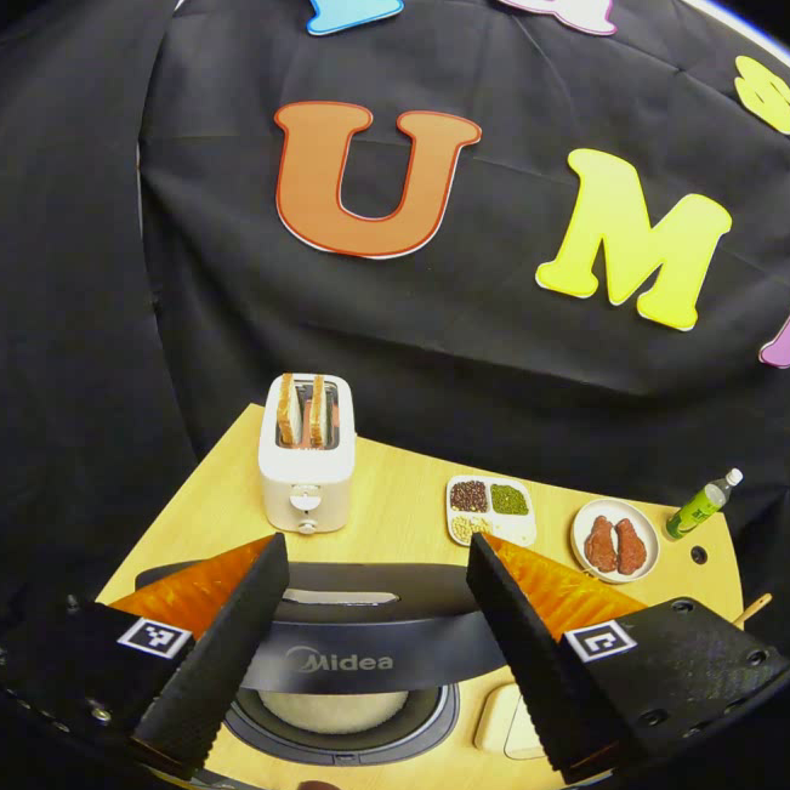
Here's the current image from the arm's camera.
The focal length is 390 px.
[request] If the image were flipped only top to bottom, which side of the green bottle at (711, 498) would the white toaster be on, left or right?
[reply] left
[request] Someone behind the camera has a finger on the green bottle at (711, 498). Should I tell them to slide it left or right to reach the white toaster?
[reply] left
